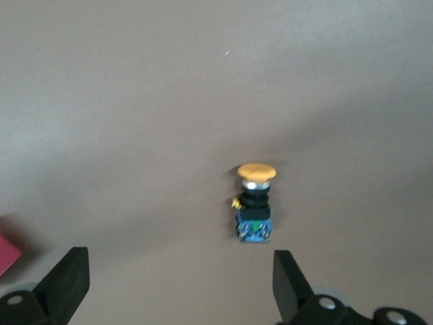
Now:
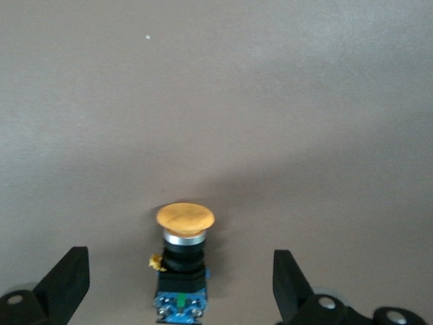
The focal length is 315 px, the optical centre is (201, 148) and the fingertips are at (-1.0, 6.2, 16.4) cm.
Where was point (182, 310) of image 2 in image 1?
[256, 233]
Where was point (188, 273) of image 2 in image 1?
[260, 207]
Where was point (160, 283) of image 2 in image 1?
[241, 215]
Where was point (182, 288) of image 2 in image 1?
[256, 217]
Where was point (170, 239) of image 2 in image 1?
[247, 186]
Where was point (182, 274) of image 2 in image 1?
[256, 208]
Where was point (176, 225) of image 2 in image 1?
[253, 176]
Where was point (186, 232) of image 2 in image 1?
[259, 179]
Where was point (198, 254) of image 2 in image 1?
[265, 196]
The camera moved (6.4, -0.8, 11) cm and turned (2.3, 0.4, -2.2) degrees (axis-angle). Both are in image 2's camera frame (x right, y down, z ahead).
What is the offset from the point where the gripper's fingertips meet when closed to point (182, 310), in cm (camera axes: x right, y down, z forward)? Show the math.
In image 1: (256, 233)
Lens distortion: small
With the camera's turn undone = (256, 233) rotated by (-2.3, -0.4, 2.2) degrees = (251, 249)
Parallax in x = 251 - 182 = 69 px
Pixels from centre = 251 - 201 = 50 px
Depth = (focal length * move right - pixels from centre * move ahead) / parallax = (315 * 6.4 - 50 * 11) / 69 = (2016 - 550) / 69 = 1466 / 69 = 21.2 cm
Right of the camera = (x - centre x) * depth / focal length = (182 - 201) * 21.2 / 315 = -1.3 cm
Down from the camera = (y - centre y) * depth / focal length = (310 - 148) * 21.2 / 315 = 10.9 cm
From the fingertips = (right, down, depth) - fingertips = (-1.3, 10.9, 21.2) - (-1.0, 6.2, 16.4) = (-0.3, 4.7, 4.8) cm
Between the fingers? no
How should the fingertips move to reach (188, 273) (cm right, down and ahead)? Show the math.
In image 1: (260, 207)
Lens distortion: small
With the camera's turn undone = (260, 207) rotated by (-2.3, -0.4, 2.2) degrees = (256, 222)
Parallax in x = 256 - 188 = 68 px
Pixels from centre = 256 - 201 = 55 px
Depth = (focal length * move right - pixels from centre * move ahead) / parallax = (315 * 6.4 - 55 * 11) / 68 = (2016 - 605) / 68 = 1411 / 68 = 20.8 cm
Right of the camera = (x - centre x) * depth / focal length = (188 - 201) * 20.8 / 315 = -0.9 cm
Down from the camera = (y - centre y) * depth / focal length = (273 - 148) * 20.8 / 315 = 8.3 cm
From the fingertips = (right, down, depth) - fingertips = (-0.9, 8.3, 20.8) - (-1.0, 6.2, 16.4) = (0.1, 2.1, 4.4) cm
Between the fingers? no
